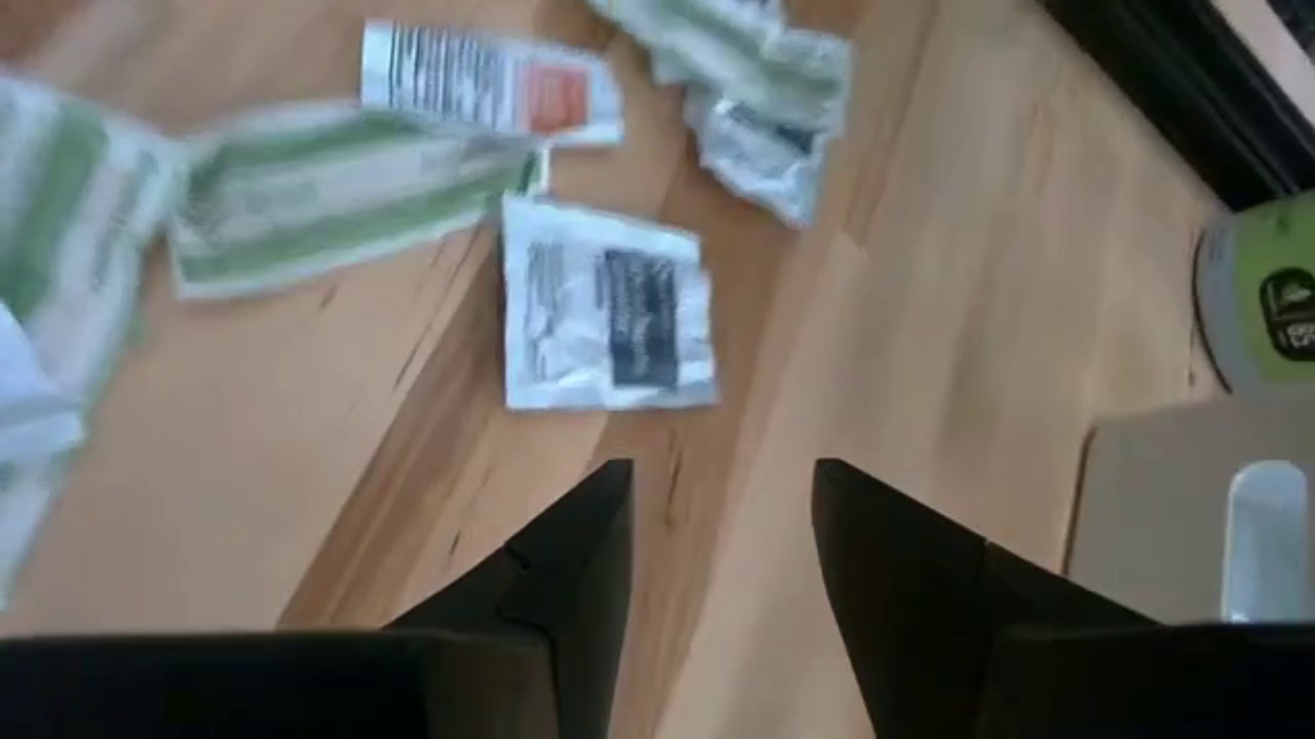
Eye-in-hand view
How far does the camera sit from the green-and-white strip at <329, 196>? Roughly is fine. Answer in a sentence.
Seen from the camera, the green-and-white strip at <329, 196> lies at a depth of 14 cm.

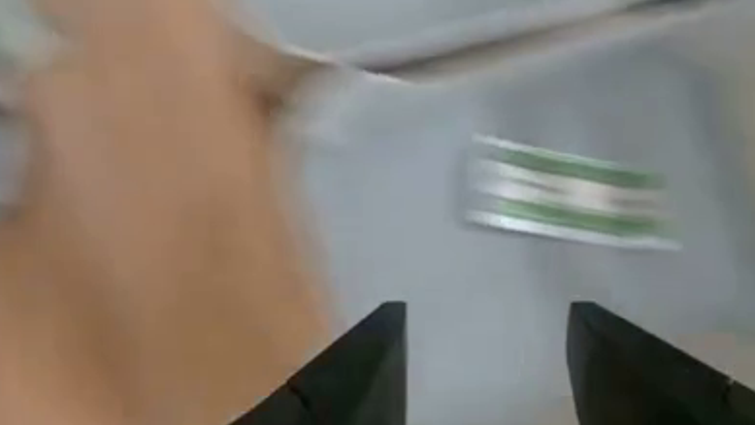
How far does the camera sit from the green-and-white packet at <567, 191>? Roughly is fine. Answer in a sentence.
Seen from the camera, the green-and-white packet at <567, 191> lies at a depth of 25 cm.

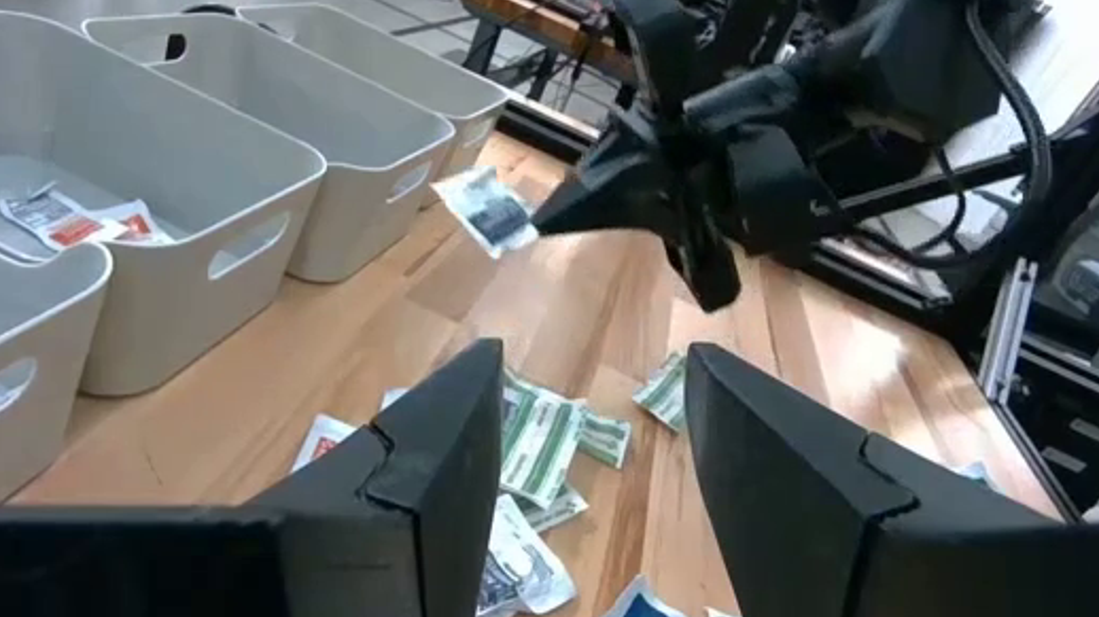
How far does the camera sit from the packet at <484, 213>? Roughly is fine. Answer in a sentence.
Seen from the camera, the packet at <484, 213> lies at a depth of 37 cm.

